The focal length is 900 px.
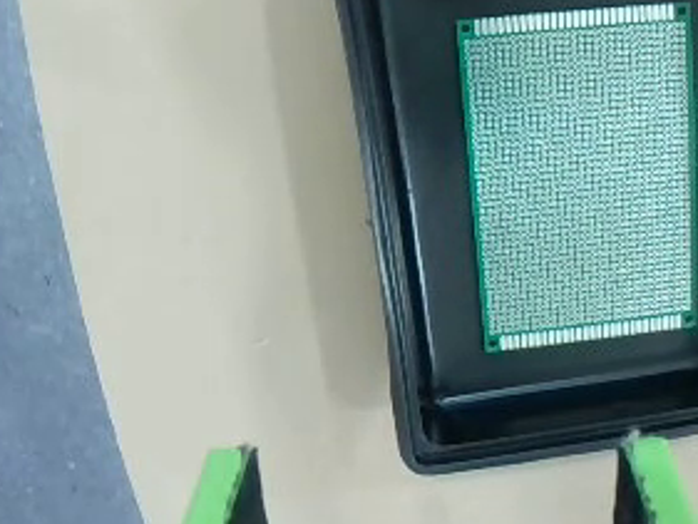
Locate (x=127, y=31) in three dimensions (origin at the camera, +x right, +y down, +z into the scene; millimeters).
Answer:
(-76, -77, 289)

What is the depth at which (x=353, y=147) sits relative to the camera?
30.0cm

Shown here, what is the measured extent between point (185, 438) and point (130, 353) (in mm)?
40

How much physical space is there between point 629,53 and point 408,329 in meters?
0.118

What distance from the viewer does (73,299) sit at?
1272mm

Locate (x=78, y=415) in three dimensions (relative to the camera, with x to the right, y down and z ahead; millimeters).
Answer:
(-424, 242, 1343)

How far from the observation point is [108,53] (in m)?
0.292

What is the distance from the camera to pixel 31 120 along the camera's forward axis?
118.2cm

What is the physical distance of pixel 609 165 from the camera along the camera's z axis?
294 millimetres

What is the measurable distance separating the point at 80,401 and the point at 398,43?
1170 millimetres

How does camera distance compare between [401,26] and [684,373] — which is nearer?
[401,26]

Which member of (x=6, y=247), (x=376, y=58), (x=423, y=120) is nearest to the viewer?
(x=376, y=58)

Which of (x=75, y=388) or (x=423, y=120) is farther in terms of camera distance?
(x=75, y=388)

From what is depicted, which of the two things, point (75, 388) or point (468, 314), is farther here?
point (75, 388)

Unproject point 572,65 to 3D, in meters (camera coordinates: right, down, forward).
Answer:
(0.073, -0.064, 0.282)

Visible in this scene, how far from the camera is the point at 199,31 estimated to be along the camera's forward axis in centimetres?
28.8

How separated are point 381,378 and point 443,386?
23 mm

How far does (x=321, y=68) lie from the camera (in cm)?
29.1

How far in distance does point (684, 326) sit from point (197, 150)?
0.609 ft

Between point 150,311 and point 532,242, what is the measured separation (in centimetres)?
14.1

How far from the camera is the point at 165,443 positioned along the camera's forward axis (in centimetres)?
34.5

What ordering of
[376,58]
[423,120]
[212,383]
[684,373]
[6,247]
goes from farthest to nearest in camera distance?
[6,247] > [212,383] > [684,373] > [423,120] > [376,58]

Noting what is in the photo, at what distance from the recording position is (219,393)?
0.335 m
